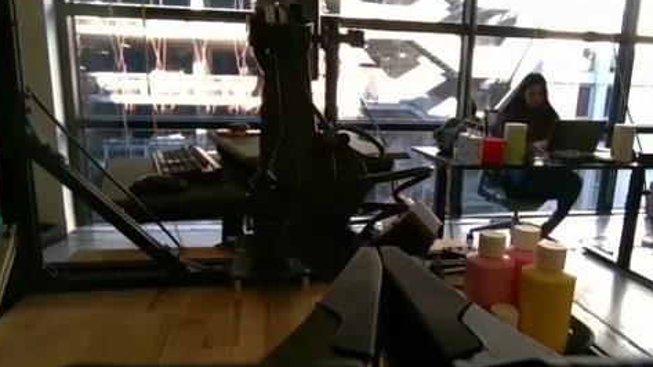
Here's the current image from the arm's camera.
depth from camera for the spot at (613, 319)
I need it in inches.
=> Estimated at 91.4 inches.
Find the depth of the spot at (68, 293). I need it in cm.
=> The depth is 68.0 centimeters.
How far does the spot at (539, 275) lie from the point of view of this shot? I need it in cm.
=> Somewhere near 42.2 centimeters.
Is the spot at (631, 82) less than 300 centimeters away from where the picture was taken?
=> No.
